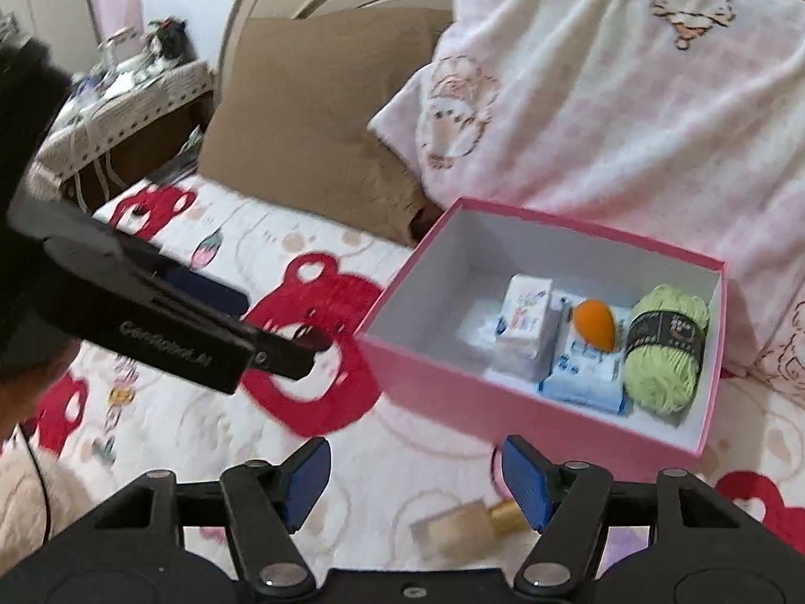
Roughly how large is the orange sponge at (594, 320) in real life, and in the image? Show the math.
True size ≈ 4.4 cm
Edge pixels: (594, 299), (594, 348)
Apparent size = 348 − 299 = 49 px
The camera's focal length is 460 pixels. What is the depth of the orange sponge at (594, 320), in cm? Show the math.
Distance from the camera = focal length × true size ÷ apparent size = 460 × 4.4 ÷ 49 = 41.3 cm
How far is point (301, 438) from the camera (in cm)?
42.5
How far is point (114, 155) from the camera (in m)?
1.080
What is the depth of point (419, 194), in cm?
52.8
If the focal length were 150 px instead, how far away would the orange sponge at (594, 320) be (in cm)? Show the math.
Distance from the camera = focal length × true size ÷ apparent size = 150 × 4.4 ÷ 49 = 13.5 cm
